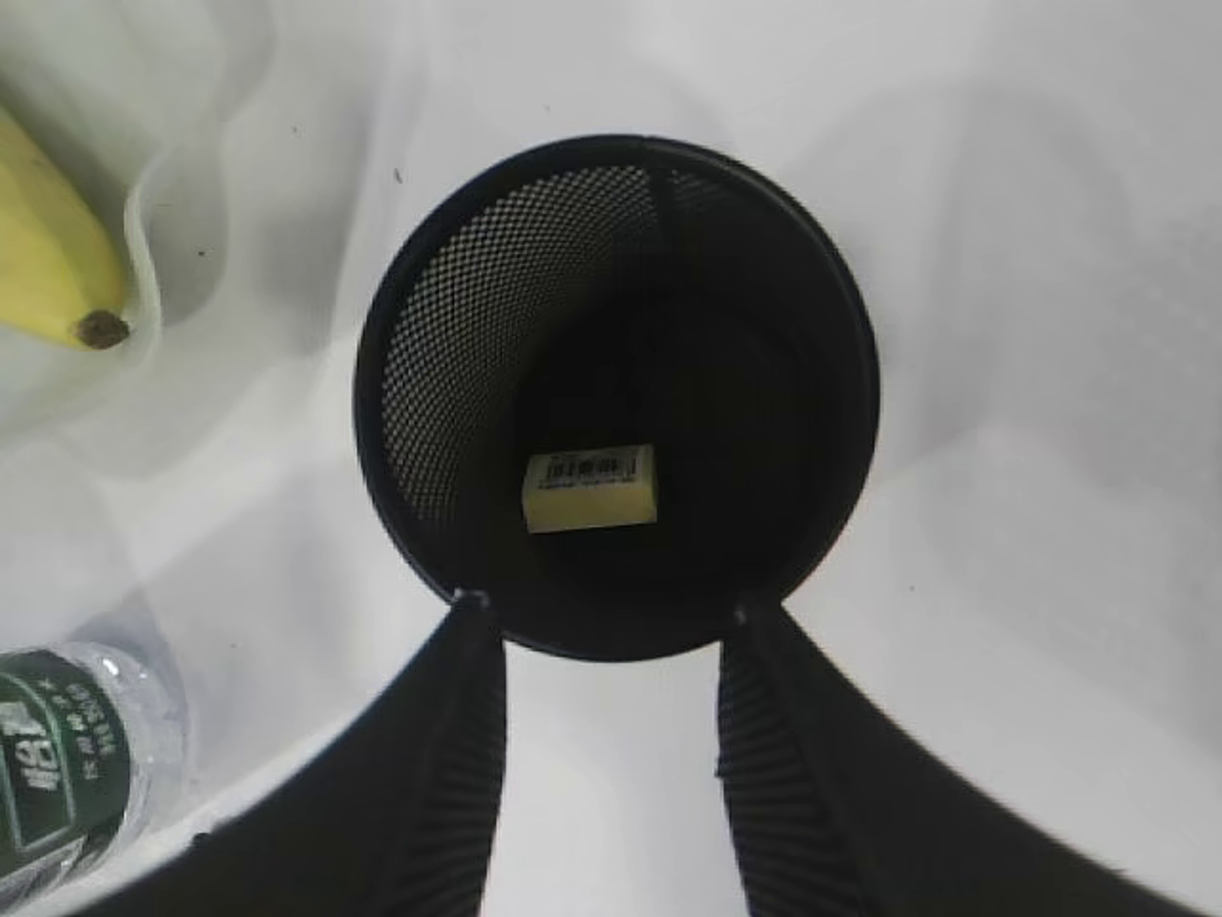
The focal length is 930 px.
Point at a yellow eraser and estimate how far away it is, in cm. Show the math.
Position in the image: (592, 488)
Edge pixels: (523, 495), (656, 483)
Apparent size = √((656 - 523)² + (495 - 483)²) = 134 px
Real size ≈ 3.2 cm
Distance from the camera = focal length · real size / apparent size = 930 · 3.2 / 134 = 22.2 cm
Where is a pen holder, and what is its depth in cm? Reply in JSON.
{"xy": [413, 316], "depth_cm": 15.9}
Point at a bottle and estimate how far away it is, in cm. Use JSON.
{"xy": [67, 767], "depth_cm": 21.1}
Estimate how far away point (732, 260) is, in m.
0.193
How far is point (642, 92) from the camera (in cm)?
25.7
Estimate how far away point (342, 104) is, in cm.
27.1
